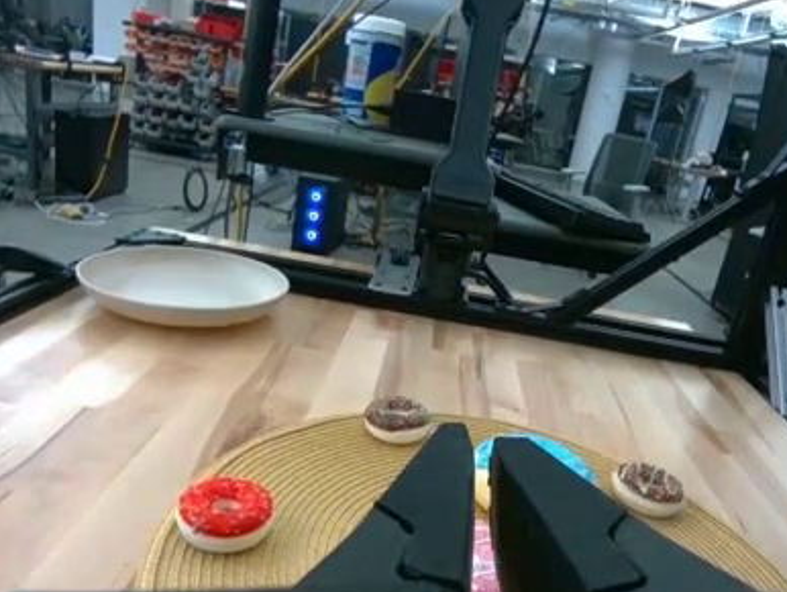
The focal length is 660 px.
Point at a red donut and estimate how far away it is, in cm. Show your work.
Pixel: (225, 505)
Endpoints: (176, 515), (272, 515)
Span in the image = 272 - 176 = 96 px
Real span ≈ 4.6 cm
Distance from the camera = focal length × real span / span in the image = 660 × 4.6 / 96 = 31.6 cm
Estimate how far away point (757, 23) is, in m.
3.902
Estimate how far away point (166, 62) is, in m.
4.098
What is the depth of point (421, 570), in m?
0.061
